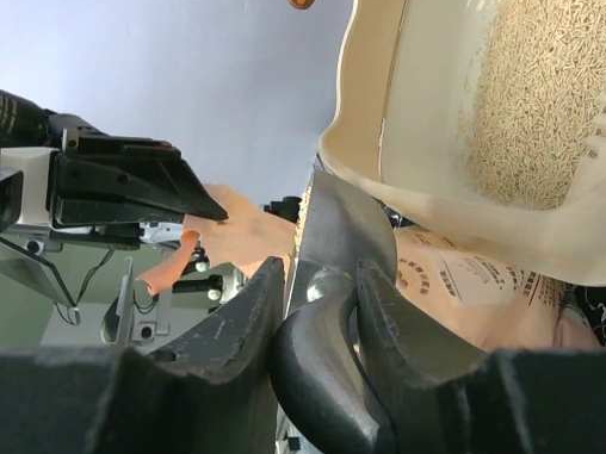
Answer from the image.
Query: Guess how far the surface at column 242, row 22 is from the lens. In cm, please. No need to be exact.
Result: Somewhere near 85cm.
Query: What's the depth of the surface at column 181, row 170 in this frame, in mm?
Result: I'd say 389mm.
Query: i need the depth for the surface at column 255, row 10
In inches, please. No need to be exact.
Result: About 33in.
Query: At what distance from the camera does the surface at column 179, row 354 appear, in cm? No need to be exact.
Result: Maybe 8cm.
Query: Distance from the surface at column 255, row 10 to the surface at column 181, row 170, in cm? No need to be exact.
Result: approx 57cm
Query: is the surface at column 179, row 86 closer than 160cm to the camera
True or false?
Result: true
